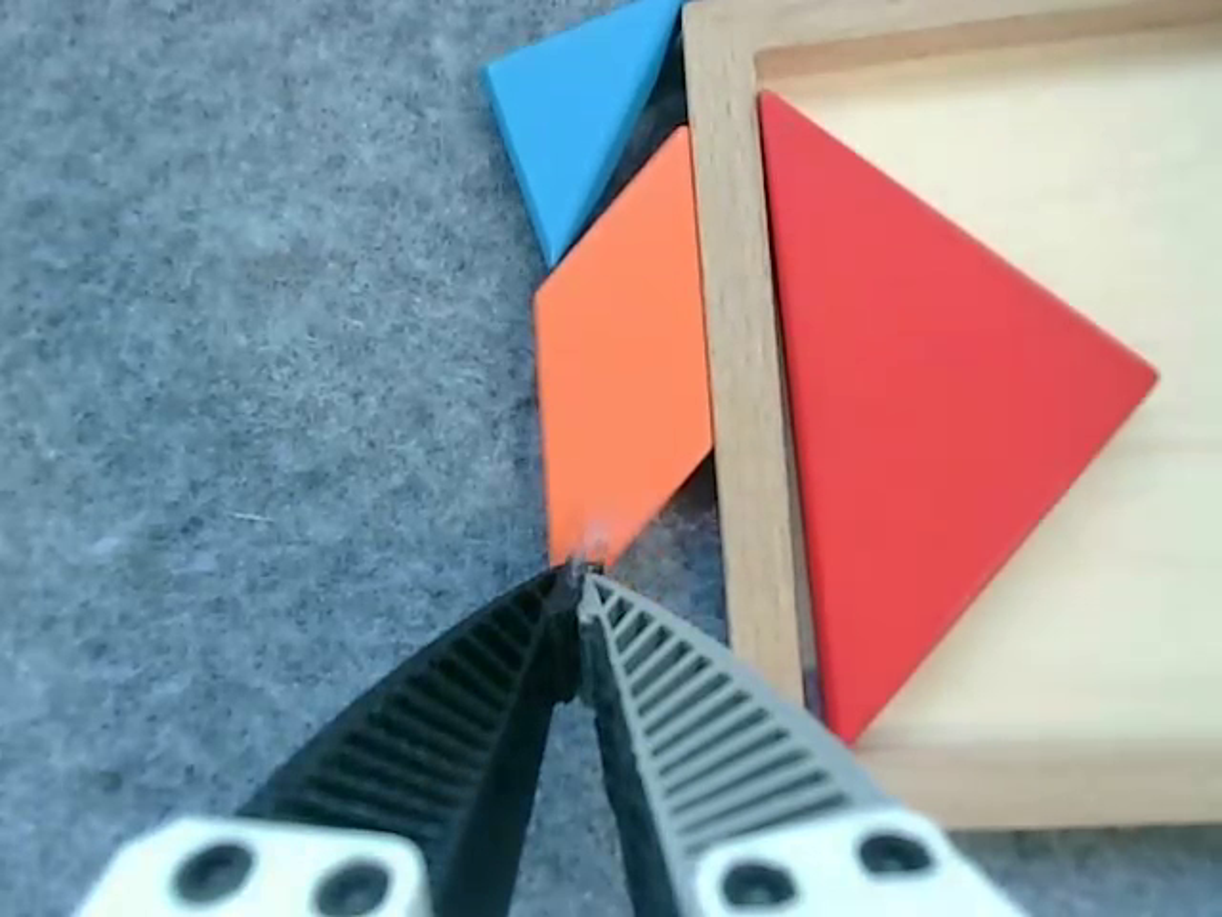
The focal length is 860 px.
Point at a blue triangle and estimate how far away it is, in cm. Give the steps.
Pixel: (569, 94)
Opposite edges: (483, 72), (627, 139)
Size in the image = sqrt((627 - 483)^2 + (139 - 72)^2) = 159 px
Actual size: about 2.4 cm
Distance from the camera = focal length * actual size / size in the image = 860 * 2.4 / 159 = 13.0 cm
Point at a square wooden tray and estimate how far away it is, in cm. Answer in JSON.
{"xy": [1054, 123], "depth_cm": 12.6}
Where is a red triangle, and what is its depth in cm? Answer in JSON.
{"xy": [957, 396], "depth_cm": 11.7}
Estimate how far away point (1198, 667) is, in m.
0.119
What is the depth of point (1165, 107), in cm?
12.4
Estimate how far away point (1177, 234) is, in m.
0.123
